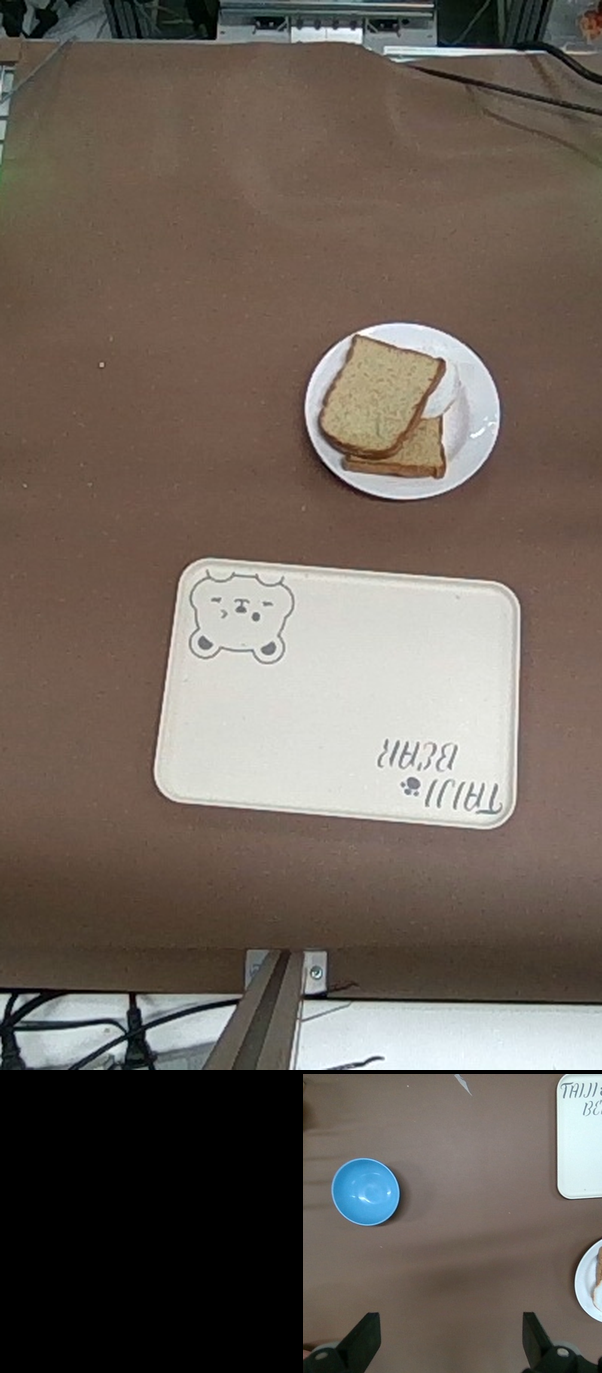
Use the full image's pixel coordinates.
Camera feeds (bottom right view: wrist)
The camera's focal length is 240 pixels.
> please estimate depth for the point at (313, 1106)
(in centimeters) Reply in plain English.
From the lens, the point at (313, 1106) is about 52.9 cm away.
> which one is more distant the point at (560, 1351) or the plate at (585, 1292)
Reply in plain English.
Of the two, the point at (560, 1351) and the plate at (585, 1292), the farther is the plate at (585, 1292).
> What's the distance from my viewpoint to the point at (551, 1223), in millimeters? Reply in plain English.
The point at (551, 1223) has a depth from the camera of 542 mm.
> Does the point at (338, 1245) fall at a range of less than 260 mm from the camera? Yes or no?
No.
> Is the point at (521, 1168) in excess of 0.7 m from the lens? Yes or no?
No.
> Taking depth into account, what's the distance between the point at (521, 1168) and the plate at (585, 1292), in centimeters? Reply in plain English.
The direct distance between the point at (521, 1168) and the plate at (585, 1292) works out to 32.7 cm.
